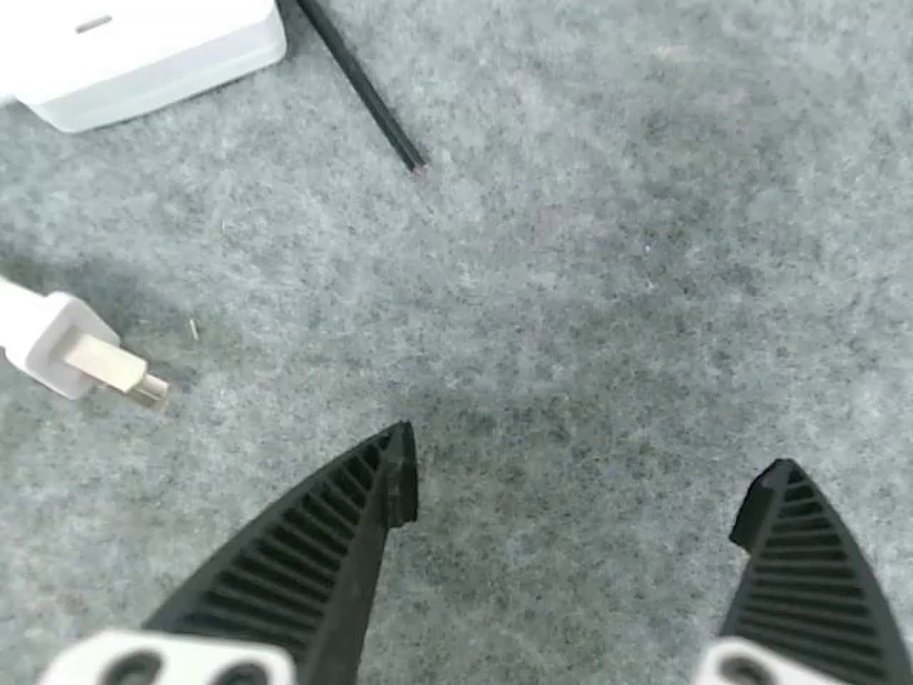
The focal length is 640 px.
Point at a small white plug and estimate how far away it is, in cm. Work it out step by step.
Position in the image: (54, 338)
Edges: (51, 387), (96, 316)
Apparent span = √((96 - 51)² + (387 - 316)²) = 84 px
Real span ≈ 1.5 cm
Depth = focal length · real span / apparent span = 640 · 1.5 / 84 = 11.4 cm
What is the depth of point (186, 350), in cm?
13.1
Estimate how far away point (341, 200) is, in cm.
13.8
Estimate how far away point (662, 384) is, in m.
0.145
